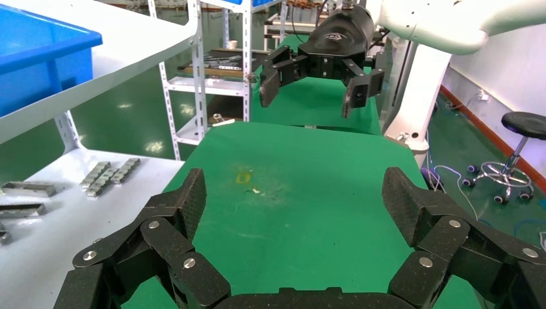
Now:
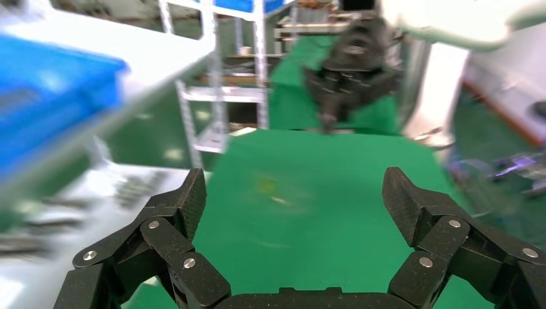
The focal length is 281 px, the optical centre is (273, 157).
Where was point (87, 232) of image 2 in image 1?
[51, 218]
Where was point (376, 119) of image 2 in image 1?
[359, 119]
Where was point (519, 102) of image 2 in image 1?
[495, 111]
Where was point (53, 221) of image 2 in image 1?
[11, 204]
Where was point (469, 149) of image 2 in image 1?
[443, 156]
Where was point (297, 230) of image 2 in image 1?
[274, 222]
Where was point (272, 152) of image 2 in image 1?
[253, 144]
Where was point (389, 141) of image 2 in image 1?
[370, 139]
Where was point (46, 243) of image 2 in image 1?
[2, 226]
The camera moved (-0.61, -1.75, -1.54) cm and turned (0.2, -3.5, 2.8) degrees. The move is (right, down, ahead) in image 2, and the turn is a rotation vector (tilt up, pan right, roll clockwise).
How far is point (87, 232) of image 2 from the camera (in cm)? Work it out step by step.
Same point in image 1: (51, 218)
Lens distortion: small
With the camera's turn undone = (51, 218) rotated by (-0.2, 3.5, -2.8) degrees = (81, 226)
Disparity in x = 81 − 87 = -6 px, too small to triangulate
Depth by eye ≈ 67.7 cm
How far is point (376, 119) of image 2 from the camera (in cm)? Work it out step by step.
Same point in image 1: (359, 119)
Lens distortion: small
With the camera's turn undone = (359, 119) rotated by (-0.2, 3.5, -2.8) degrees = (376, 115)
Disparity in y = 115 − 119 = -4 px, too small to triangulate
Depth by eye ≈ 127.5 cm
